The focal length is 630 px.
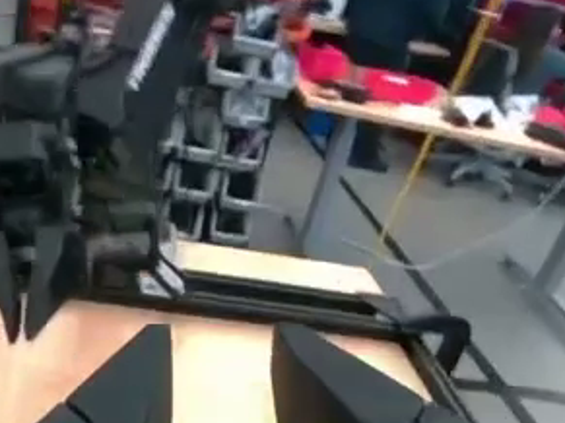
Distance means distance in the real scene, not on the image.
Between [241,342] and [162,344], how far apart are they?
624mm

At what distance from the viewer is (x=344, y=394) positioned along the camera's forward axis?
78 millimetres

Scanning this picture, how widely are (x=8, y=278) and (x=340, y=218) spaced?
9.666 ft

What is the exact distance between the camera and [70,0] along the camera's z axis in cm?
210.2

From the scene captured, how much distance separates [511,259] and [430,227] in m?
0.406

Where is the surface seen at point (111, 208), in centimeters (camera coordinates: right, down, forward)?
(-12.3, -0.2, 44.1)

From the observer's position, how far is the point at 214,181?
2281mm

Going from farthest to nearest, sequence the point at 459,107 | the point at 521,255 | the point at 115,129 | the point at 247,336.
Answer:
the point at 521,255, the point at 459,107, the point at 247,336, the point at 115,129

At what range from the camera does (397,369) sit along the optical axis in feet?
2.446

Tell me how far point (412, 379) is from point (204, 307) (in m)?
0.246

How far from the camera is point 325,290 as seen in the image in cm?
83.7

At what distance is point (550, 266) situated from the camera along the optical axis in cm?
308.0

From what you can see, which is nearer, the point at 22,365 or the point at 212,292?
the point at 22,365

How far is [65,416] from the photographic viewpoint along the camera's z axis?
6.7 cm

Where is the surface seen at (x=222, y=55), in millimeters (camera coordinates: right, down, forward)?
(-208, -522, 2138)

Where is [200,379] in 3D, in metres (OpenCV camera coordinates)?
(-0.082, 0.169, 0.625)

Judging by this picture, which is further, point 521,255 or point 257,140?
point 521,255

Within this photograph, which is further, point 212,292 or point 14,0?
point 14,0

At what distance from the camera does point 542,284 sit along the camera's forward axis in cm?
308.4

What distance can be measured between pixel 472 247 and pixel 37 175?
10.664ft

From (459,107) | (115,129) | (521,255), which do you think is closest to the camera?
(115,129)

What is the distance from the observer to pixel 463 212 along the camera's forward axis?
12.588 feet

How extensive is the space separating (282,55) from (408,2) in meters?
1.676
